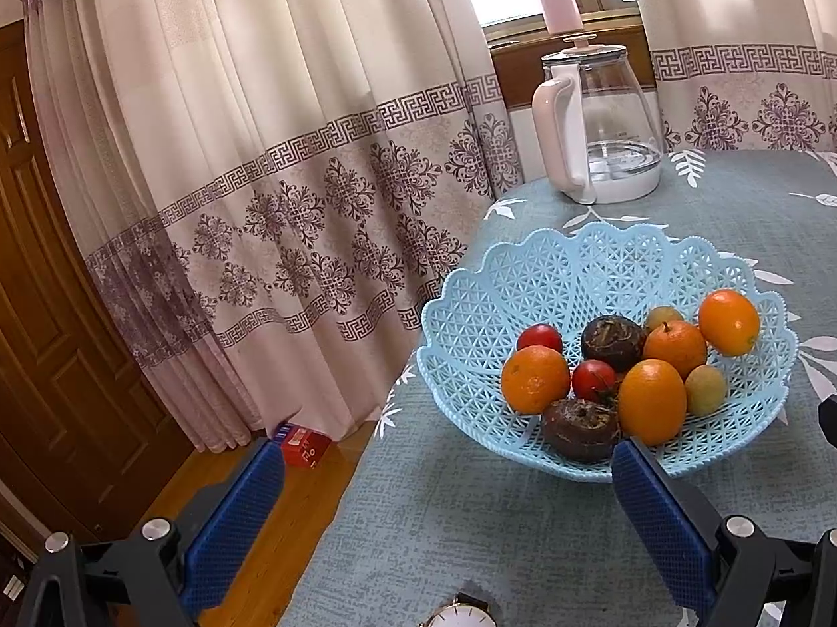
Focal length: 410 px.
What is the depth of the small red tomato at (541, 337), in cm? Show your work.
Physical size ~ 2.6 cm
Opposite edges: (520, 335), (561, 339)
Size in pixels = sqrt((561 - 520)**2 + (339 - 335)**2) = 41 px
Distance = focal length * physical size / size in pixels = 410 * 2.6 / 41 = 26.0 cm
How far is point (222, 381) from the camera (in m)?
1.289
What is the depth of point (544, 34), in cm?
58.0
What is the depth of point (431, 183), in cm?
69.8
